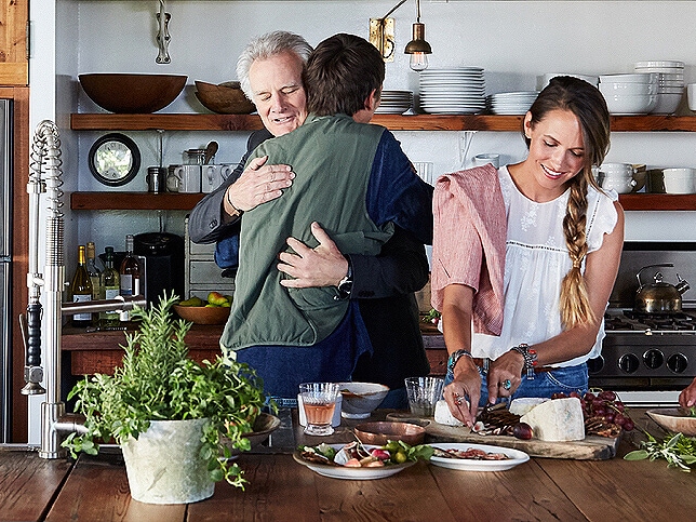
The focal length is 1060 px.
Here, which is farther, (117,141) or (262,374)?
(117,141)

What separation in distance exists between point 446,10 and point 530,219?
223 centimetres

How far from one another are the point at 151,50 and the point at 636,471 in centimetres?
307

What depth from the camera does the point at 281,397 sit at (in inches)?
95.5

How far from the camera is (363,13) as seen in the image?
4420 millimetres

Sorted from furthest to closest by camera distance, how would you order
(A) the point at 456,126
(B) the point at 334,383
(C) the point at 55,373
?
(A) the point at 456,126
(B) the point at 334,383
(C) the point at 55,373

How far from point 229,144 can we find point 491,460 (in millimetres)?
2776

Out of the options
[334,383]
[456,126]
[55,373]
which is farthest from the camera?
[456,126]

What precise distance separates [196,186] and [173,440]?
2636 mm

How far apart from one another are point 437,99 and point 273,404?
230 cm

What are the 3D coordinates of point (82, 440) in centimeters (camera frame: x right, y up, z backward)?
(-44, -30, -174)

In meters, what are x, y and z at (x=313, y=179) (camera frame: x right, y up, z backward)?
(-0.08, 0.18, -2.35)

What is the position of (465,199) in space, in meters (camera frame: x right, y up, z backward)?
(0.27, 0.14, -2.40)

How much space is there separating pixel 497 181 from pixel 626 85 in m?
1.92

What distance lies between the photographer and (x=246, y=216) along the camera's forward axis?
241 cm

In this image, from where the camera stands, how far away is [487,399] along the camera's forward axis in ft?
7.49

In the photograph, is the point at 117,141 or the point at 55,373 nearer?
the point at 55,373

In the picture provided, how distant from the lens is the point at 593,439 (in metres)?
2.03

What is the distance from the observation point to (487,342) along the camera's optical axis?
246 centimetres

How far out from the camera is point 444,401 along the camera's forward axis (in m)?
2.13

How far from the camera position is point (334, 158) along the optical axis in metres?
2.36

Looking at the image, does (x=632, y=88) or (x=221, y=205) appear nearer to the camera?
(x=221, y=205)

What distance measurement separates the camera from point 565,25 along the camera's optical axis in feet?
14.7
